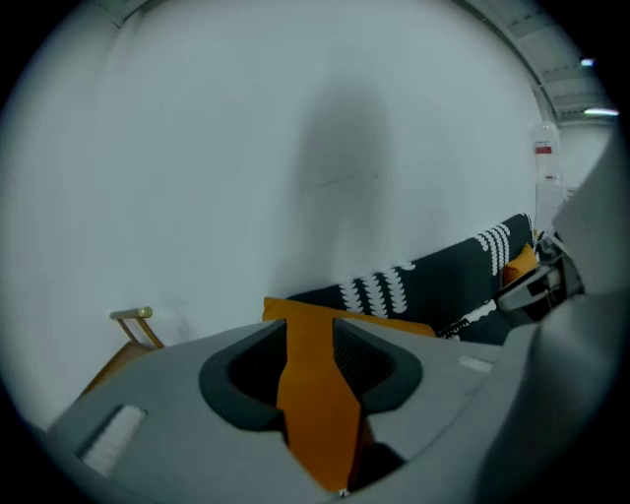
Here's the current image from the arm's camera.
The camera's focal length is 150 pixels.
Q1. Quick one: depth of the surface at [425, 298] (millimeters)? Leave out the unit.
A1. 386

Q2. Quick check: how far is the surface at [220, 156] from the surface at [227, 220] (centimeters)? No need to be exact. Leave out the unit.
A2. 17

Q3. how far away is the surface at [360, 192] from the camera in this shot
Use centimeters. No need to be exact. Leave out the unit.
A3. 37

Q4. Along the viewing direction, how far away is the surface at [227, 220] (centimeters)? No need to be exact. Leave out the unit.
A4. 36

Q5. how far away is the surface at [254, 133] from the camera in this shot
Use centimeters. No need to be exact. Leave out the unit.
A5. 30

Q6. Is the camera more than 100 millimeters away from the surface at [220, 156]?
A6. Yes.

